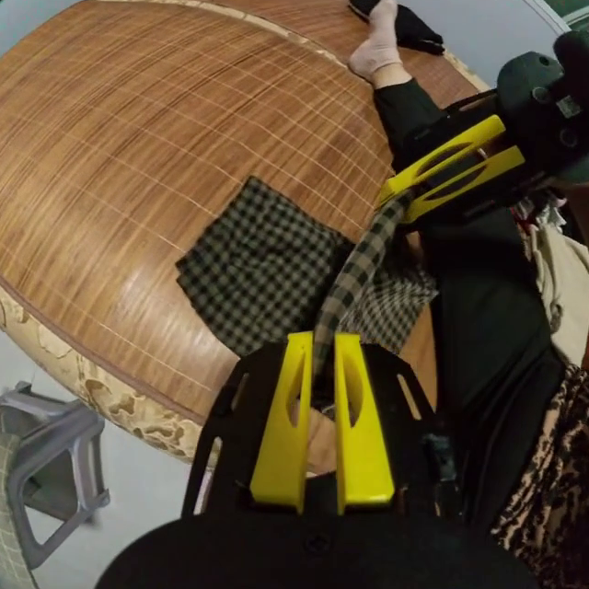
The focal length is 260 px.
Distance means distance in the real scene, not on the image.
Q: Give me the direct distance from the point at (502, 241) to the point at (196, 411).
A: 60.7 cm
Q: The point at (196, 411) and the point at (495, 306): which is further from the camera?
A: the point at (495, 306)
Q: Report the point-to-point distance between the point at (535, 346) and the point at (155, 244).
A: 69.0 cm
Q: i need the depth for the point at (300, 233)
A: 41.3 cm
